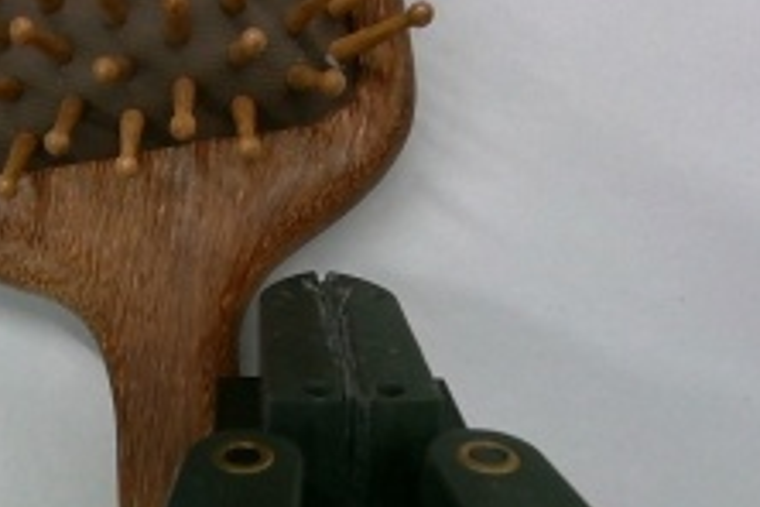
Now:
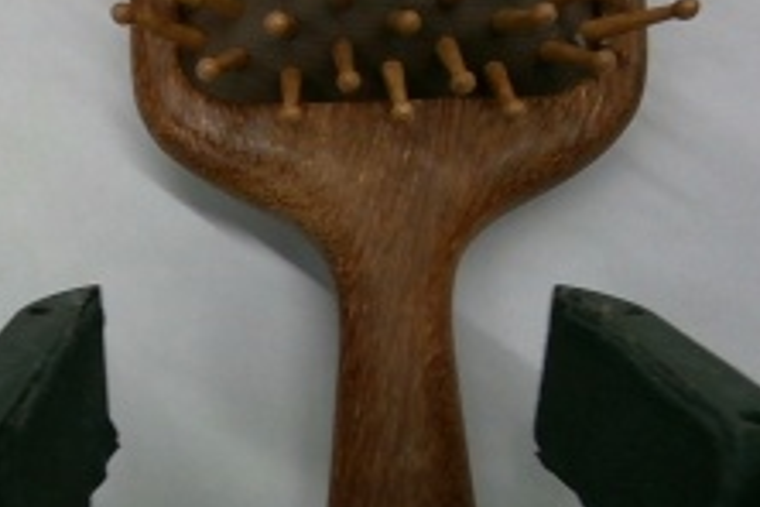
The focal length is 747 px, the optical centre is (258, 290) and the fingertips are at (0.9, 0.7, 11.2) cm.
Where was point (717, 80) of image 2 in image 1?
[499, 91]
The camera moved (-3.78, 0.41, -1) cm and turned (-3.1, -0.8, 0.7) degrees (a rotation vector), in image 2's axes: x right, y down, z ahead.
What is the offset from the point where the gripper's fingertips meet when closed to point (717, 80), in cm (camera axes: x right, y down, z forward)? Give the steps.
In image 1: (499, 91)
Lens distortion: small
Without the rotation = (499, 91) rotated by (3.1, 0.8, -0.7) degrees = (512, 43)
Disparity in x = 512 − 717 = -205 px
Pixels from centre = 512 − 258 = 254 px
Depth = (focal length × move right − pixels from centre × move ahead) ÷ disparity = (747 × (-3.78) − 254 × (-1)) ÷ (-205) = (-2823.66 − (-254)) ÷ (-205) = -2569.66 ÷ (-205) = 12.5 cm
Right of the camera = (x − centre x) × depth ÷ focal length = (717 − 258) × 12.5 ÷ 747 = 7.7 cm
Down from the camera = (y − centre y) × depth ÷ focal length = (80 − 290) × 12.5 ÷ 747 = -3.5 cm
Offset = (right, down, depth) − fingertips = (7.7, -3.5, 12.5) − (0.9, 0.7, 11.2) = (6.8, -4.2, 1.3) cm
Between the fingers? no
